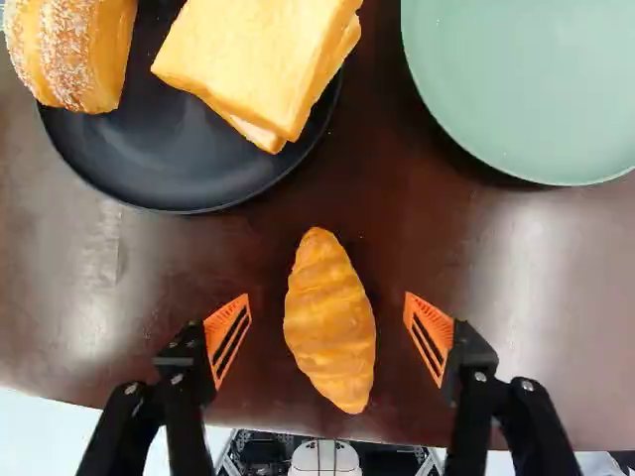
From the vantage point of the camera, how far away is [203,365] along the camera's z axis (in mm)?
119

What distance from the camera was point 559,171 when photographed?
184 mm

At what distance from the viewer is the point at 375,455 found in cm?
62.5

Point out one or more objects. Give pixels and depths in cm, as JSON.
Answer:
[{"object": "round pale-green plate", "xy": [526, 89], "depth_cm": 18.5}, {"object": "ridged golden-brown croissant", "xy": [329, 319], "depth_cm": 15.7}]

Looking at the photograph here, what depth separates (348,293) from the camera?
0.164 meters

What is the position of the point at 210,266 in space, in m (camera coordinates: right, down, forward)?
(-0.098, 0.014, 0.200)

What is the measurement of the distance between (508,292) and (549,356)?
0.225ft

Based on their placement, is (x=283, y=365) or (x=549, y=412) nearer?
(x=549, y=412)

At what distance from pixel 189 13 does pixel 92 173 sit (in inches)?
5.51

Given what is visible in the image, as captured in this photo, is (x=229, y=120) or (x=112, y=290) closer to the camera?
(x=229, y=120)

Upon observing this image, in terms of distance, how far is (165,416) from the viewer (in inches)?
3.78

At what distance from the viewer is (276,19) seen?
146 millimetres

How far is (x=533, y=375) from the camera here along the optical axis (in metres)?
0.201

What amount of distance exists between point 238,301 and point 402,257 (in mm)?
133

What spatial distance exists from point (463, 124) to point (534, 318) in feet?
0.568

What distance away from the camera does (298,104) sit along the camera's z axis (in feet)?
0.498

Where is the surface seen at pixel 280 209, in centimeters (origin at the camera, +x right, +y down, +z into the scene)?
(-3.9, -3.3, 19.8)

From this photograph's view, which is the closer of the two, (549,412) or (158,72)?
(549,412)
